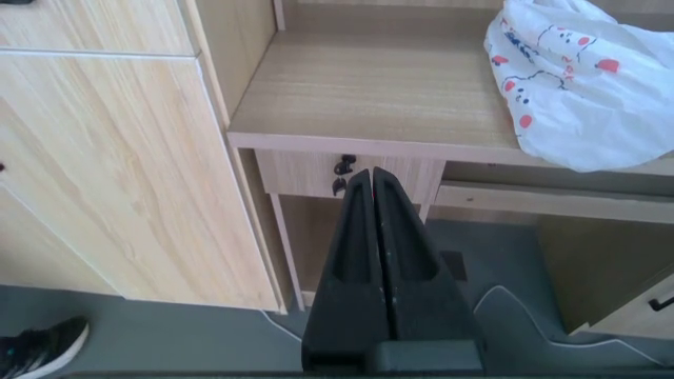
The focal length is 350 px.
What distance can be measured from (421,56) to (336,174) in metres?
0.256

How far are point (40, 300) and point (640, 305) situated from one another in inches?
56.96

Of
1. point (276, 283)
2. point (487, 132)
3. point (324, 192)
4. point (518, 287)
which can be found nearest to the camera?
point (487, 132)

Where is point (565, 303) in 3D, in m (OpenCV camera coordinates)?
(0.591, 0.295, 0.921)

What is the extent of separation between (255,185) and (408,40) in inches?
14.33

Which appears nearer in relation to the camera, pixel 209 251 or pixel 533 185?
pixel 533 185

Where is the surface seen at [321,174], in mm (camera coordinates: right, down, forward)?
(-29, -27, 498)

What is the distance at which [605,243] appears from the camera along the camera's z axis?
0.802 meters

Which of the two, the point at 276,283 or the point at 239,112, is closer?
the point at 239,112

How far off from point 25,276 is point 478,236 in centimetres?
124.1

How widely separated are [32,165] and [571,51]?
747mm

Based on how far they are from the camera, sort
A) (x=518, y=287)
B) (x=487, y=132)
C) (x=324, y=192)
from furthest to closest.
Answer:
(x=518, y=287) > (x=324, y=192) > (x=487, y=132)

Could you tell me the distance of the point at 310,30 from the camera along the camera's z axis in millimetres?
630

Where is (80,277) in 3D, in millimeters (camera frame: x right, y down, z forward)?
(-626, 202, 815)

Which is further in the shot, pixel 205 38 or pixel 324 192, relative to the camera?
pixel 324 192

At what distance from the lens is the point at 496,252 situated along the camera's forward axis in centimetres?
104.8

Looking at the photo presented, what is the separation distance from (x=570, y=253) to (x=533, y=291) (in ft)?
0.478

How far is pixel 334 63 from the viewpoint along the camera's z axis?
0.554 m

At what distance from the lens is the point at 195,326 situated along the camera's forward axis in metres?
0.875

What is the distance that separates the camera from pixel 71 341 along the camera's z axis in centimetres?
84.4

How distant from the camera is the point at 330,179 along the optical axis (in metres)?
0.507

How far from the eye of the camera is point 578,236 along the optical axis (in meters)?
0.893

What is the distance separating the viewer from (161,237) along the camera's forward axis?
2.087ft
